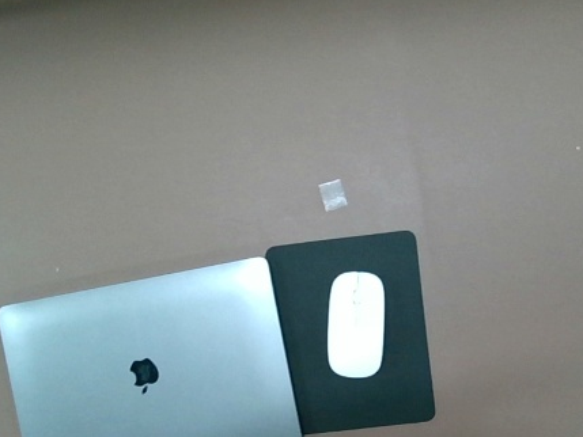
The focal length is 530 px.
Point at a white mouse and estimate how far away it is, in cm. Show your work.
Position in the image: (355, 325)
Edges: (356, 272), (356, 377)
Apparent size = 377 - 272 = 105 px
Actual size: about 11.3 cm
Depth = focal length * actual size / apparent size = 530 * 11.3 / 105 = 57.0 cm
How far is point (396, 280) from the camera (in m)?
0.564
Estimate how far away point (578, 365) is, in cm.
56.2
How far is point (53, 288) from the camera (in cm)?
57.6
